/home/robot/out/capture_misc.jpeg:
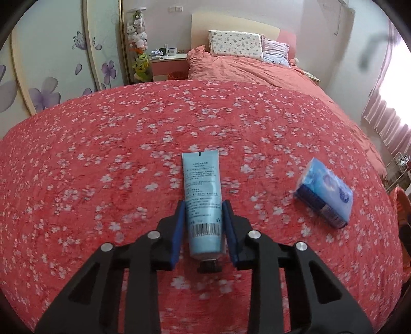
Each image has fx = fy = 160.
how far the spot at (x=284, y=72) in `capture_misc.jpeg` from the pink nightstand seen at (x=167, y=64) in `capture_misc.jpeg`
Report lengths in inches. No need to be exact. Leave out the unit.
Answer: 50
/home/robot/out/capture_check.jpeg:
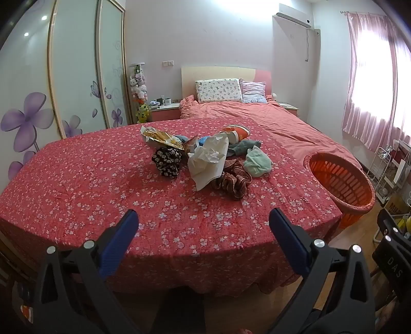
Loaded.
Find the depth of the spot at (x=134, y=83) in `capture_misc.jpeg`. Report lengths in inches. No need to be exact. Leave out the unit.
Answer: 67
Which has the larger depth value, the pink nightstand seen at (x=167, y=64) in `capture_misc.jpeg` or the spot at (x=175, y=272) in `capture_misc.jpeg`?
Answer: pink nightstand seen at (x=167, y=64) in `capture_misc.jpeg`
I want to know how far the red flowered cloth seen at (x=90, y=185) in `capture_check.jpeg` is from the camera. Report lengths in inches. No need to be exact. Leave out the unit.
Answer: 12
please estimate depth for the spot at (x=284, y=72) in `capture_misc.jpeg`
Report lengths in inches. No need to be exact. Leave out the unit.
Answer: 52
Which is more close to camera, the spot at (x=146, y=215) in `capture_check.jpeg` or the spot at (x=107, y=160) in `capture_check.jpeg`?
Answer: spot at (x=146, y=215) in `capture_check.jpeg`
